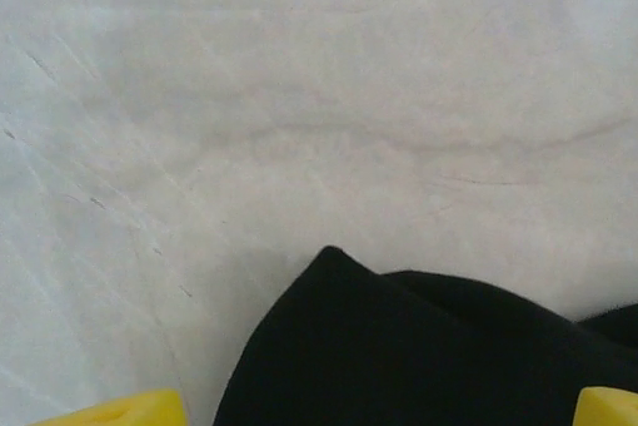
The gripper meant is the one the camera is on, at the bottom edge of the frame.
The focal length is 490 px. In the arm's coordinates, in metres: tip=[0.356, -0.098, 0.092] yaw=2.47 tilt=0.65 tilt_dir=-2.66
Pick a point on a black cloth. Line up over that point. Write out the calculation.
Black cloth: pixel (403, 397)
Where the gripper would land: (324, 374)
Gap right in the image ≈ 0.023 m
Gap up in the image ≈ -0.007 m
Image right, in the arm's axes = (cos(yaw), sin(yaw)) = (cos(2.47), sin(2.47)) = (-0.783, 0.622)
Image up, in the arm's axes = (-sin(yaw), cos(yaw)) = (-0.622, -0.783)
Move = gap right × image right + gap up × image up = 0.023 × (-0.783, 0.622) + (-0.007) × (-0.622, -0.783) = (-0.014, 0.020) m
New position = tip + move = (0.356, -0.098) + (-0.014, 0.020) = (0.342, -0.078) m
Length of the move = √((-0.014)² + 0.020²) = 0.024 m
Already lined up (within 0.02 m)? 0.024 ≥ 0.02, so no
